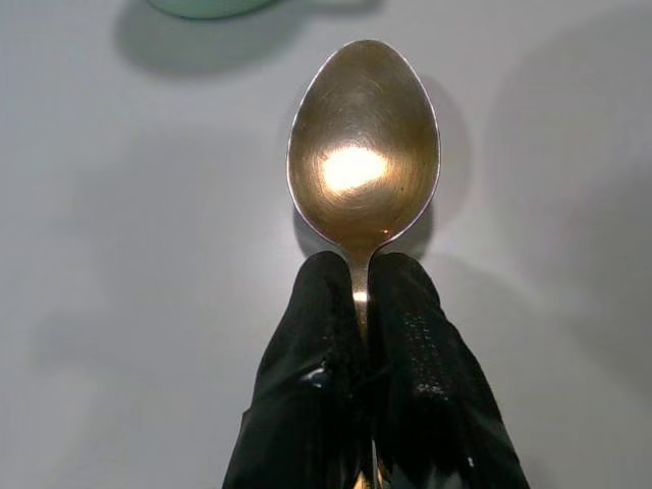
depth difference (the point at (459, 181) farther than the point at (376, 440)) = 6.3 cm
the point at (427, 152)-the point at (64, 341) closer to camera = The point at (427, 152)
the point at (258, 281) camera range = 12.4 cm
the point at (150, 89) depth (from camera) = 16.0 cm
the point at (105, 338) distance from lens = 12.6 cm
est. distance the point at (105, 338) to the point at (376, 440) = 9.8 cm
